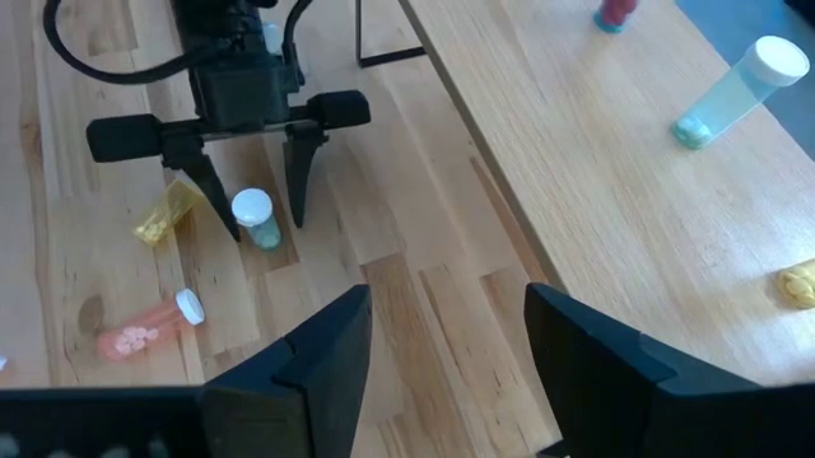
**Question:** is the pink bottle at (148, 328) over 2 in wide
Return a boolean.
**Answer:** False

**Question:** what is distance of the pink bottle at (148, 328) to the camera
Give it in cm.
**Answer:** Approx. 30 cm.

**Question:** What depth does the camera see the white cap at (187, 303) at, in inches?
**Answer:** Approx. 11 in.

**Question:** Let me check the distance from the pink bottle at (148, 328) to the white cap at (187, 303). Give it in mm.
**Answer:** Approx. 40 mm.

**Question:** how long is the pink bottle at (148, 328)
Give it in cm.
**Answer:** Approx. 8 cm.

